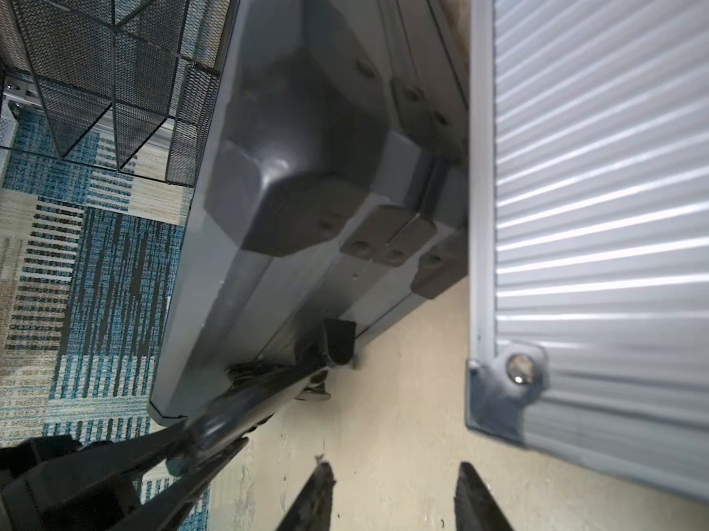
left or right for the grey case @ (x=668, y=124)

Right, I think.

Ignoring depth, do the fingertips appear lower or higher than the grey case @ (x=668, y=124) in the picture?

The fingertips are lower in the picture.

